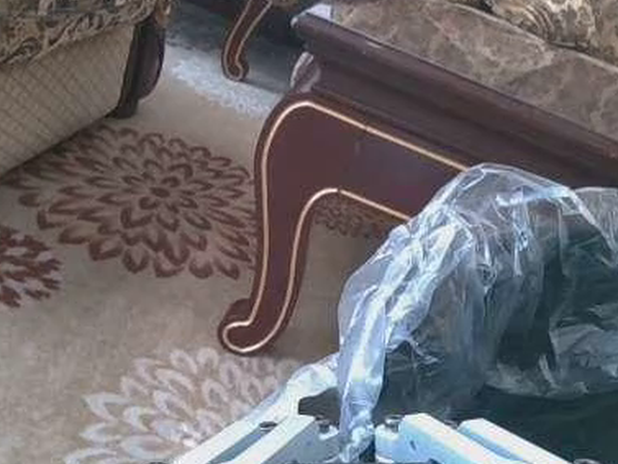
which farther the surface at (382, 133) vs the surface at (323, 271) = The surface at (323, 271)
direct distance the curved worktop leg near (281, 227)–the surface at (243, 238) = 40.4 centimetres
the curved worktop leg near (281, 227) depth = 87.7 centimetres
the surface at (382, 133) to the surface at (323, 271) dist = 51.8 centimetres
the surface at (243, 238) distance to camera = 127.0 centimetres
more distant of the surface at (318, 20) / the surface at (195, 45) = The surface at (195, 45)
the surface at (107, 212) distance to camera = 118.6 centimetres
